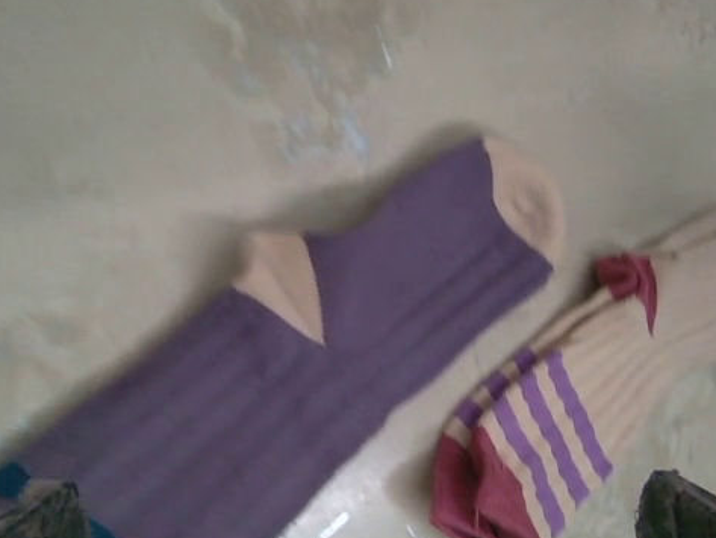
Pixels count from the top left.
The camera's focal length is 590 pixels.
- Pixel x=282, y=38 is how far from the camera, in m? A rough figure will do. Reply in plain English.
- The estimated depth of pixel x=282, y=38 from the camera is 0.25 m.
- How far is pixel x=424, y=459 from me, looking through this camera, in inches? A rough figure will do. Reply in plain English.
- The range from the camera to pixel x=424, y=459 is 11 in.
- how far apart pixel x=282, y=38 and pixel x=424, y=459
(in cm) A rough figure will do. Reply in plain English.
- Pixel x=282, y=38 and pixel x=424, y=459 are 20 cm apart.
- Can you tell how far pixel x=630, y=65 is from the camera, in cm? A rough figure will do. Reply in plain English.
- Looking through the camera, pixel x=630, y=65 is about 36 cm away.
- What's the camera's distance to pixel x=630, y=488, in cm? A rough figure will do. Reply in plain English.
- The estimated depth of pixel x=630, y=488 from the camera is 35 cm.
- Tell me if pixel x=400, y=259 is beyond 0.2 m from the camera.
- Yes
